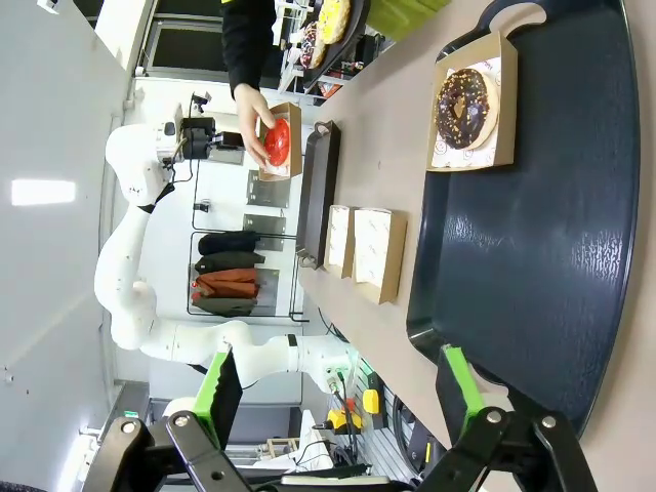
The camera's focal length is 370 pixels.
1. what depth is the spot at pixel (546,128) at
Answer in a sentence.
It's roughly 28cm from the lens.
2. what depth is the spot at pixel (360,419) at
Answer in a sentence.
It's roughly 99cm from the lens.
3. what depth is the spot at pixel (14,177) at
Answer in a sentence.
It's roughly 175cm from the lens.
4. what depth is the spot at pixel (606,446) at
Answer in a sentence.
It's roughly 20cm from the lens.
5. what depth is the spot at pixel (45,369) at
Answer in a sentence.
It's roughly 227cm from the lens.
6. what depth is the spot at pixel (185,52) at
Answer in a sentence.
It's roughly 391cm from the lens.
7. what depth is the spot at pixel (167,388) at
Answer in a sentence.
That's 435cm.
8. What distance is there between the spot at pixel (167,388) and the spot at pixel (546,128)? Answer in a sentence.
It comes to 503cm.
